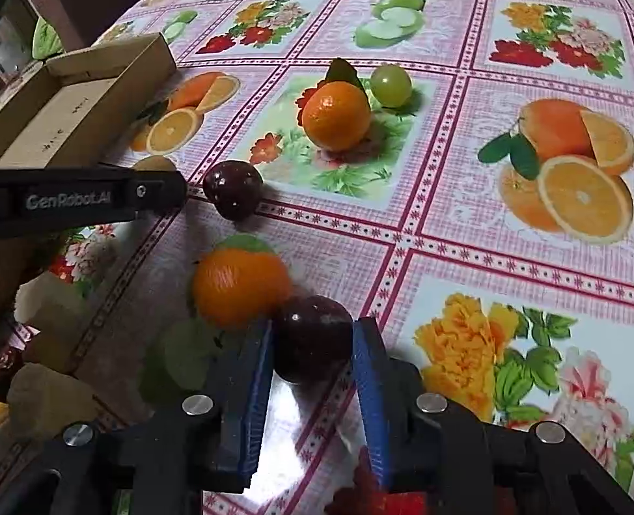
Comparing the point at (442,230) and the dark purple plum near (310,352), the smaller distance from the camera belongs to the dark purple plum near (310,352).
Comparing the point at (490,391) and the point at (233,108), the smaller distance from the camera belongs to the point at (490,391).
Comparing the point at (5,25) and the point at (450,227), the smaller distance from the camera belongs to the point at (450,227).
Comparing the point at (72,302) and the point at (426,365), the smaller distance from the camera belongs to the point at (426,365).
